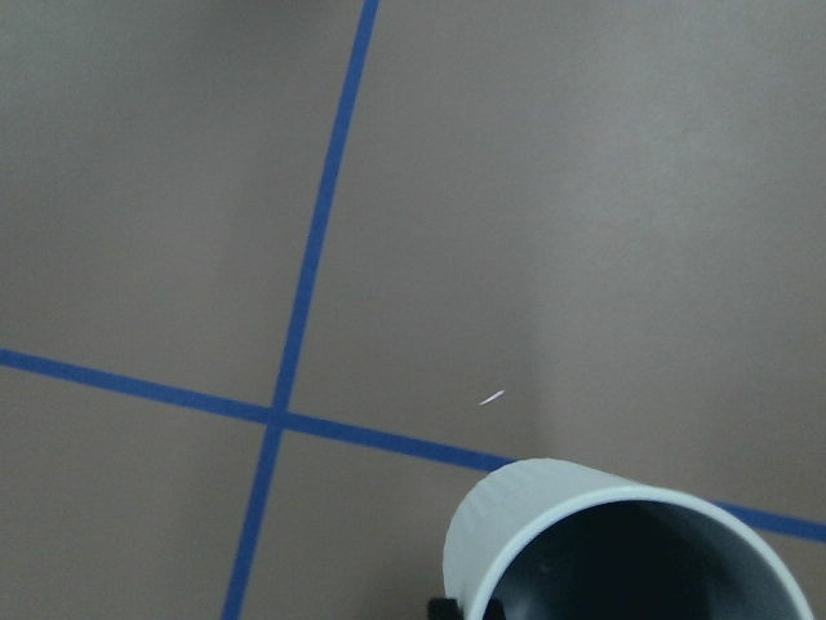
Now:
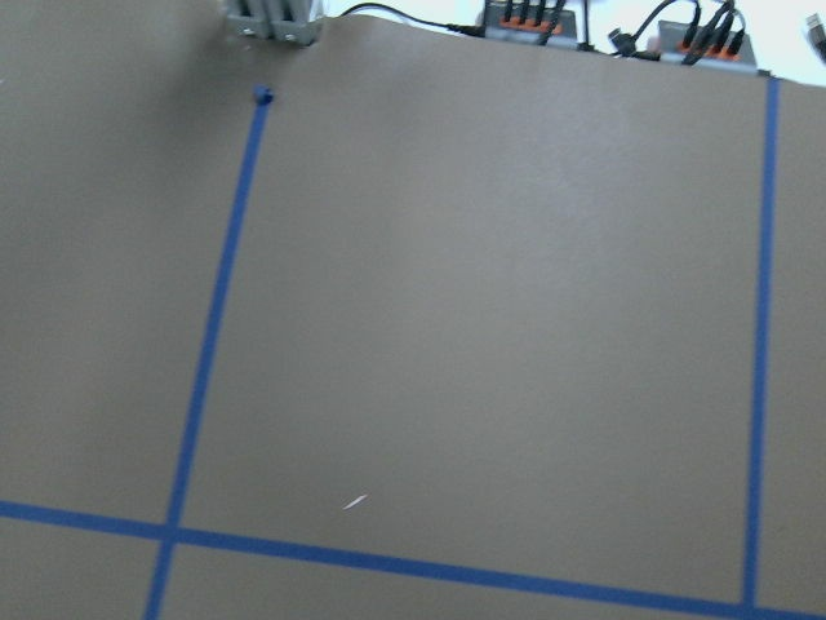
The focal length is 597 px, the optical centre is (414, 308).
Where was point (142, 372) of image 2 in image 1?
[252, 240]
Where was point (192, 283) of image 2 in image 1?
[310, 144]
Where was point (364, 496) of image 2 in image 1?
[501, 392]
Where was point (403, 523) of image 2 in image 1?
[546, 426]
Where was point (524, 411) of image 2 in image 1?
[699, 304]
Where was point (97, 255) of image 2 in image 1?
[206, 111]
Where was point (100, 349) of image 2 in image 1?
[206, 213]
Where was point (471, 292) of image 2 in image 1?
[635, 163]
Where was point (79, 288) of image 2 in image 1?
[186, 147]
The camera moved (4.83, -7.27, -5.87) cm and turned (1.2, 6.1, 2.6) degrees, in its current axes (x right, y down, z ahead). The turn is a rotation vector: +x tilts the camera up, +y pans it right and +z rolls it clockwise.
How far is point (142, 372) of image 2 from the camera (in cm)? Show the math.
In image 1: (252, 240)
Lens distortion: small
With the camera's turn undone = (252, 240) rotated by (-1.2, -6.1, -2.6) degrees = (179, 260)
Shift in y = 260 − 372 = -112 px
Pixels from centre = 260 − 308 = -48 px
Depth = (focal length × move down − pixels from centre × move ahead) / shift = (597 × (-7.27) − (-48) × (-5.87)) / (-112) = (-4340.19 − 281.76) / (-112) = -4621.95 / (-112) = 41.3 cm
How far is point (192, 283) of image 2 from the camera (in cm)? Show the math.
In image 1: (310, 144)
Lens distortion: small
With the camera's turn undone = (310, 144) rotated by (-1.2, -6.1, -2.6) degrees = (237, 160)
Shift in y = 160 − 283 = -123 px
Pixels from centre = 160 − 308 = -148 px
Depth = (focal length × move down − pixels from centre × move ahead) / shift = (597 × (-7.27) − (-148) × (-5.87)) / (-123) = (-4340.19 − 868.76) / (-123) = -5208.95 / (-123) = 42.3 cm
